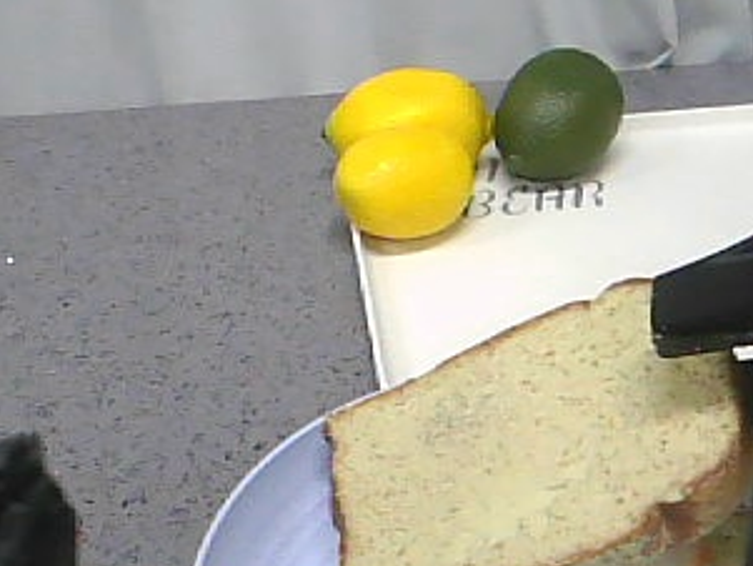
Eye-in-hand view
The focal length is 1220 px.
The breadth of the lime near (561, 113) is about 6.8 cm.
In camera coordinates, the lime near (561, 113) has a depth of 64.8 cm.
